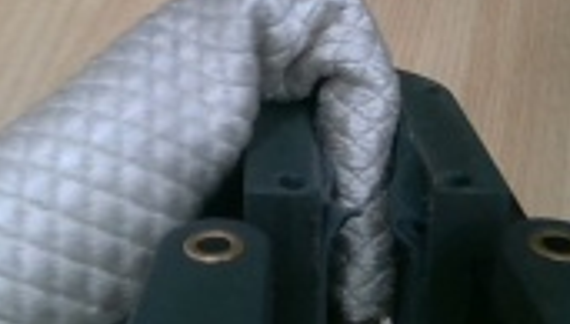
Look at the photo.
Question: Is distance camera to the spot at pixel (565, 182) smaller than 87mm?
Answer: no

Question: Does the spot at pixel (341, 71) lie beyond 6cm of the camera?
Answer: yes

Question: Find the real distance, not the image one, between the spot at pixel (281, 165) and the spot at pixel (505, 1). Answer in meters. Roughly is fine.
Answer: I'd say 0.13m.

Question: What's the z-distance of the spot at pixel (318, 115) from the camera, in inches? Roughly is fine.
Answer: The camera is 4in from the spot at pixel (318, 115).

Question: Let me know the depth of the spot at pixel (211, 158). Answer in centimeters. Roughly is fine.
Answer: Estimated at 8cm.

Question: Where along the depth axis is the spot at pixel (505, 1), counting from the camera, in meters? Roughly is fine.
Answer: Its depth is about 0.19m.

